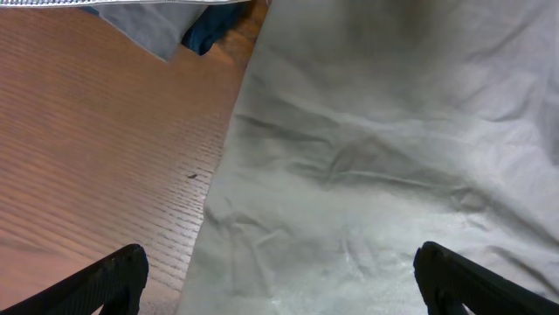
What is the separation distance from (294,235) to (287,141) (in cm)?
7.3

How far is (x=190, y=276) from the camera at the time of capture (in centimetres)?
22.1

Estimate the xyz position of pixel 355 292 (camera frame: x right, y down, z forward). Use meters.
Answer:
(0.058, 0.107, 0.223)

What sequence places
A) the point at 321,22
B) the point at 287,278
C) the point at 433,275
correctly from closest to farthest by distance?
the point at 433,275 → the point at 321,22 → the point at 287,278

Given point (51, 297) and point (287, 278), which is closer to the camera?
point (51, 297)

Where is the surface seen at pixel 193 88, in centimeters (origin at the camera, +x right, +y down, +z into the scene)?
(-6.3, -4.9, 20.3)

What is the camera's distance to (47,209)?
8.40 inches

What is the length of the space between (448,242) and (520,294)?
0.587ft

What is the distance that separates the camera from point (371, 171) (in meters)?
0.212

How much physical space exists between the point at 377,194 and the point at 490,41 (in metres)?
0.135

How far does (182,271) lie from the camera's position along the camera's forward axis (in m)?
0.221

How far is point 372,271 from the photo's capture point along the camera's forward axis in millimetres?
221

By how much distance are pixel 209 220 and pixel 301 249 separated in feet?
0.244

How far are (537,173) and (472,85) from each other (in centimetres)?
8.6

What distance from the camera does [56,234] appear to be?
0.216m

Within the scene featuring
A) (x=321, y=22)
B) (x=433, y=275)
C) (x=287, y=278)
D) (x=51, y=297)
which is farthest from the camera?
(x=287, y=278)

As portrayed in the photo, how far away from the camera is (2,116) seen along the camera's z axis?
20.5cm

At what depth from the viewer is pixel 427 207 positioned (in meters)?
0.215

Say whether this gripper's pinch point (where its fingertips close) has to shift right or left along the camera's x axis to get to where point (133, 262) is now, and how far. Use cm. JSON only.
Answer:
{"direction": "left", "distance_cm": 4.5}

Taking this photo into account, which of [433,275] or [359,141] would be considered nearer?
[433,275]

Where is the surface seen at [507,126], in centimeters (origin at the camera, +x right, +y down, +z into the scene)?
(16.7, -2.3, 20.8)

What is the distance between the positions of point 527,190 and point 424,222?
8.2 cm

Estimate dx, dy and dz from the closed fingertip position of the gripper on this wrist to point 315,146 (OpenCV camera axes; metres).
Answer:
(0.026, -0.042, 0.114)

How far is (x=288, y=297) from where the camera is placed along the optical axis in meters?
0.224

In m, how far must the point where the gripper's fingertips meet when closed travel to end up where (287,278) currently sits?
0.141

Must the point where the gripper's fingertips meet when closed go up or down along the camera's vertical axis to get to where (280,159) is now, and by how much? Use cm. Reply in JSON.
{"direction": "up", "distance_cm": 3.2}
